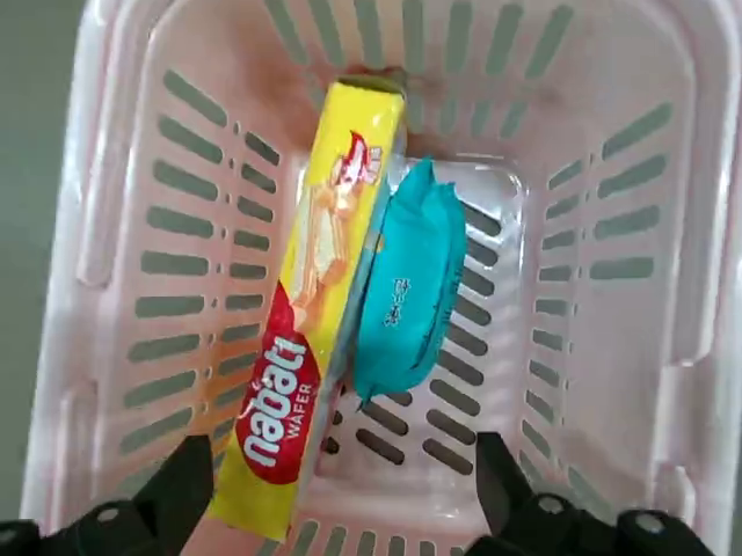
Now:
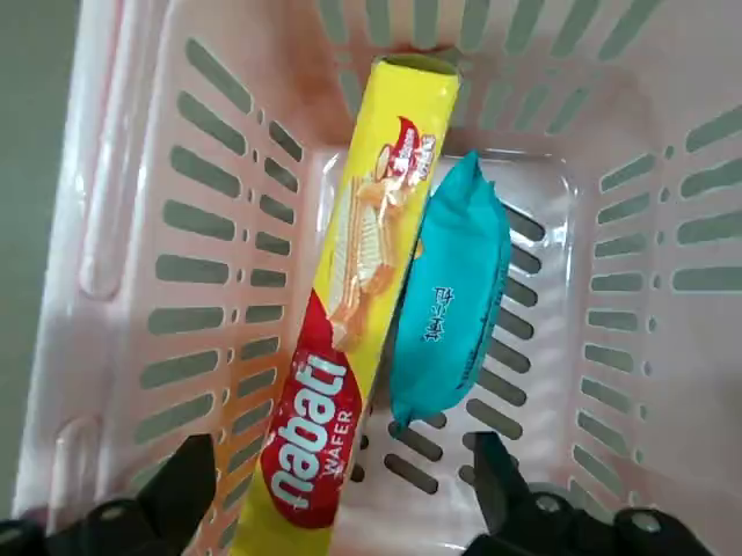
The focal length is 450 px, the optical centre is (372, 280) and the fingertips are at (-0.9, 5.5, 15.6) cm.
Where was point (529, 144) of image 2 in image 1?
[485, 148]
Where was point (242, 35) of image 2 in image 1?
[215, 63]
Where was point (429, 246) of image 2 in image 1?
[390, 241]
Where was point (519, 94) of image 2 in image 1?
[468, 106]
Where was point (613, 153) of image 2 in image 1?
[555, 157]
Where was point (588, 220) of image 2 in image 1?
[538, 217]
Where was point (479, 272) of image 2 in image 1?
[432, 265]
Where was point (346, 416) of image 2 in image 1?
[306, 388]
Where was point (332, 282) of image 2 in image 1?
[294, 273]
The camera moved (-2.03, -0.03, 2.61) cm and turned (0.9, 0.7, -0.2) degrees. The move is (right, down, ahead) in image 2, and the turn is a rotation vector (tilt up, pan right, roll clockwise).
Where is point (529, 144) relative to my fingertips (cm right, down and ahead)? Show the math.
Match in image 1: (485, 148)
Lens distortion: small
With the camera's turn undone = (485, 148) rotated by (-0.9, -0.7, 0.2) degrees = (479, 156)
Parallax in x = 479 - 529 = -50 px
Pixels from centre = 479 - 372 = 107 px
Depth = (focal length · move right - pixels from centre · move ahead) / parallax = (450 · (-2.03) - 107 · 2.61) / (-50) = (-913.5 - 279.27) / (-50) = -1192.77 / (-50) = 23.9 cm
Right of the camera = (x - centre x) · depth / focal length = (529 - 372) · 23.9 / 450 = 8.3 cm
Down from the camera = (y - centre y) · depth / focal length = (144 - 280) · 23.9 / 450 = -7.2 cm
From the fingertips = (right, down, depth) - fingertips = (8.3, -7.2, 23.9) - (-0.9, 5.5, 15.6) = (9.2, -12.7, 8.3) cm
Would closing now pinch that exact spot? no
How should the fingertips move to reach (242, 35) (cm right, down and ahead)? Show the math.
Match in image 1: (215, 63)
Lens distortion: small
With the camera's turn undone = (215, 63) rotated by (-0.9, -0.7, 0.2) degrees = (211, 70)
Parallax in y = 70 - 35 = 35 px
Pixels from centre = 70 - 280 = -210 px
Depth = (focal length · move down - pixels from centre · move ahead) / parallax = (450 · (-0.03) - (-210) · 2.61) / 35 = (-13.5 - (-548.1)) / 35 = 534.6 / 35 = 15.3 cm
Right of the camera = (x - centre x) · depth / focal length = (242 - 372) · 15.3 / 450 = -4.4 cm
Down from the camera = (y - centre y) · depth / focal length = (35 - 280) · 15.3 / 450 = -8.3 cm
From the fingertips = (right, down, depth) - fingertips = (-4.4, -8.3, 15.3) - (-0.9, 5.5, 15.6) = (-3.5, -13.8, -0.3) cm
Would closing now pinch that exact spot? no
